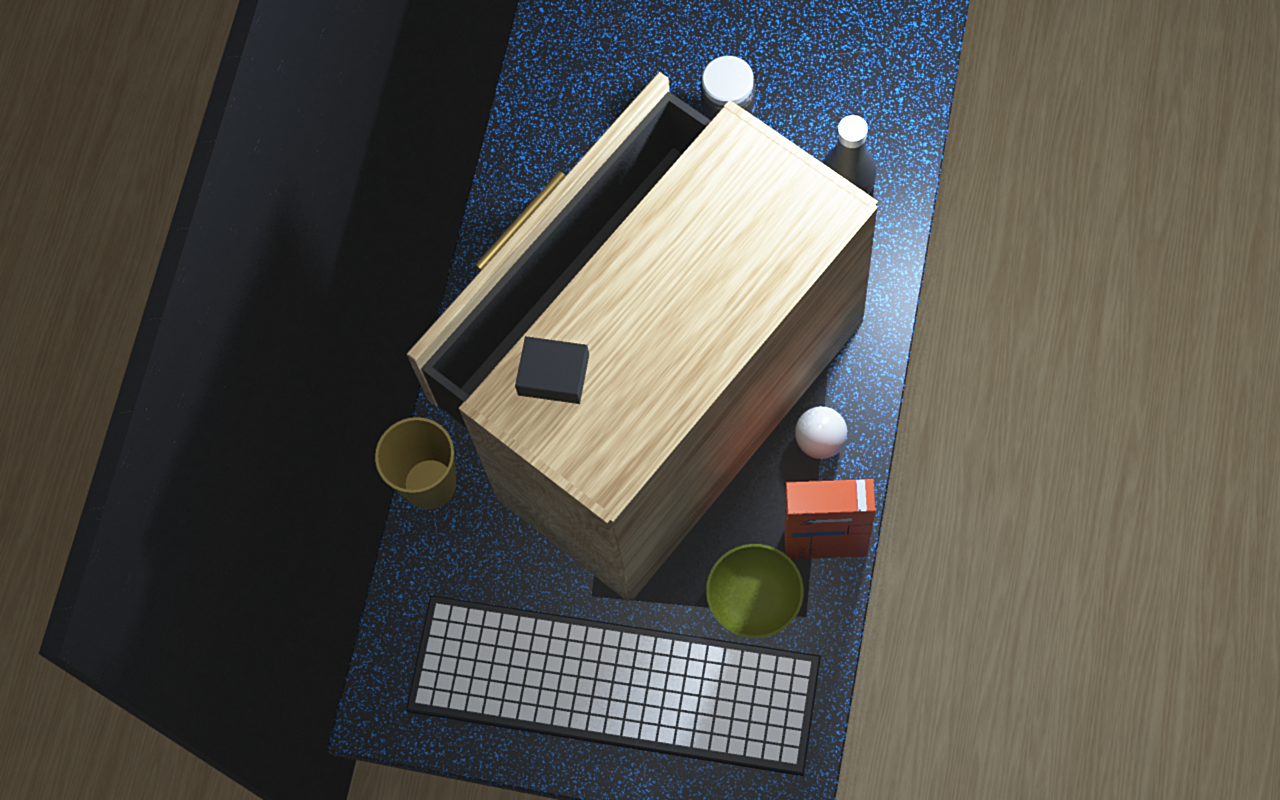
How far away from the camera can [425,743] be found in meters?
2.15

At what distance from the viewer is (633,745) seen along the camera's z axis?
2117 millimetres

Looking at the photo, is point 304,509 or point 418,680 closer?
point 418,680

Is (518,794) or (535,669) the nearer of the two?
(535,669)

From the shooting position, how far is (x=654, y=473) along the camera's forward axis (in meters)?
1.92

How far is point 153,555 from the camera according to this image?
204.0cm

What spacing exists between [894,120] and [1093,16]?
1.23 metres

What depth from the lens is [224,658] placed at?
7.653 ft

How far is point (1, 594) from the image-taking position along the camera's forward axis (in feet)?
10.51

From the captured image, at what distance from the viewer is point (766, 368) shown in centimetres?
203.2

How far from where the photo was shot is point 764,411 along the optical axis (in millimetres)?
2147

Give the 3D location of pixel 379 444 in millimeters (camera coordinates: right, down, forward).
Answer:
(-283, 48, 2154)

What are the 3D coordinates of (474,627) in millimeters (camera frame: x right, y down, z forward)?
(-181, 249, 2168)

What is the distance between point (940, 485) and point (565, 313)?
1338mm

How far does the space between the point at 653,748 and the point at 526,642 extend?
0.18 m

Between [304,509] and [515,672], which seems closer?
[515,672]

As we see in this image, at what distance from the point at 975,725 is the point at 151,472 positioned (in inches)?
59.51
